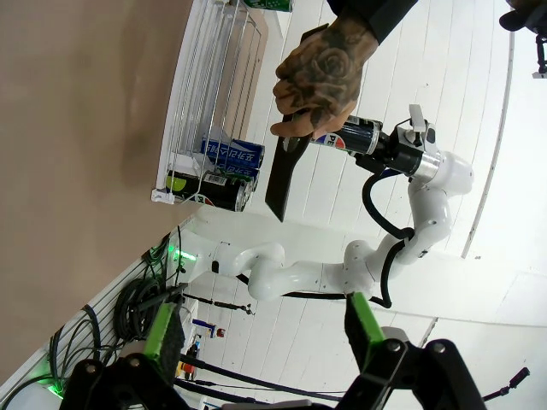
Would you say the surface at 412,205 is behind the surface at 399,103, depth-wise, from the camera's view?
1) Yes
2) No
=> 2
I want to know how far the surface at 498,107 is from the camera.
1) 0.87 m
2) 0.41 m
3) 3.93 m
4) 1.85 m
=> 4
In this image, which is closer: the surface at 320,220 or the surface at 304,387?
1) the surface at 320,220
2) the surface at 304,387
=> 1
What depth would a depth sensor at the camera report for the surface at 47,160?
1) 0.08 m
2) 0.23 m
3) 0.05 m
4) 0.14 m
=> 2
Tell me if the surface at 508,113 is nearer to the camera than 4 m.
1) Yes
2) No
=> 1
